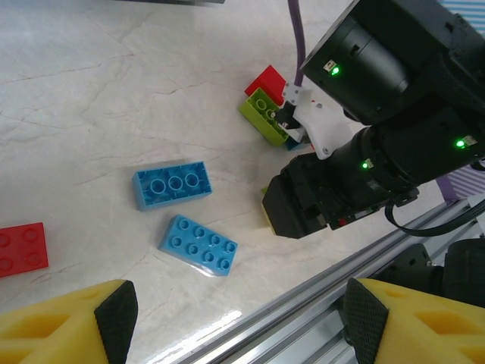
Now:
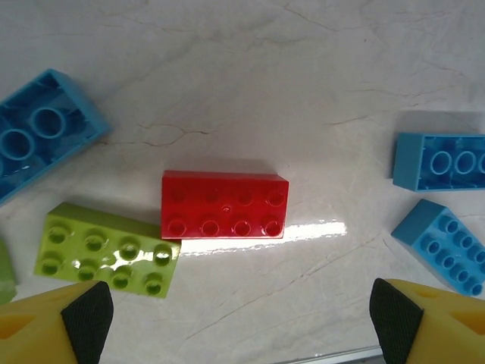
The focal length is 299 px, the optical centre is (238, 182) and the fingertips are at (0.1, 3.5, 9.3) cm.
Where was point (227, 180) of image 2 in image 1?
out of view
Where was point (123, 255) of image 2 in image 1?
out of view
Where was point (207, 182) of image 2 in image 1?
out of view
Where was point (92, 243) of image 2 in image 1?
out of view
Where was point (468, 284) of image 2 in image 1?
[219, 262]
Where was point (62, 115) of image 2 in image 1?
out of view
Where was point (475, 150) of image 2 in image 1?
[180, 175]
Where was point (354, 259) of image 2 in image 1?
[135, 276]
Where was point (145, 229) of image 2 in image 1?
out of view
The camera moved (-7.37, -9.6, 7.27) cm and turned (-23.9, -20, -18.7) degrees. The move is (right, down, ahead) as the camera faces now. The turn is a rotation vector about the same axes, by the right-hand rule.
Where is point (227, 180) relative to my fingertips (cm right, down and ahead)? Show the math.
Match in image 1: out of view, so can't triangulate
Depth by eye ≈ 14.6 cm
Right of the camera = (x − centre x) × depth / focal length = (227 − 238) × 14.6 / 299 = -0.5 cm
Down from the camera = (y − centre y) × depth / focal length = (180 − 182) × 14.6 / 299 = -0.1 cm
From the fingertips = (right, down, depth) − fingertips = (-0.5, -0.1, 14.6) − (0.1, 3.5, 9.3) = (-0.6, -3.6, 5.3) cm
Between the fingers? no
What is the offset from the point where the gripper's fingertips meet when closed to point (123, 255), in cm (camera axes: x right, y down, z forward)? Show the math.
Match in image 1: out of view, so can't triangulate
Depth by eye ≈ 14.2 cm
Right of the camera = (x − centre x) × depth / focal length = (123 − 238) × 14.2 / 299 = -5.5 cm
Down from the camera = (y − centre y) × depth / focal length = (255 − 182) × 14.2 / 299 = 3.5 cm
From the fingertips = (right, down, depth) − fingertips = (-5.5, 3.5, 14.2) − (0.1, 3.5, 9.3) = (-5.6, 0.0, 4.9) cm
Between the fingers? no
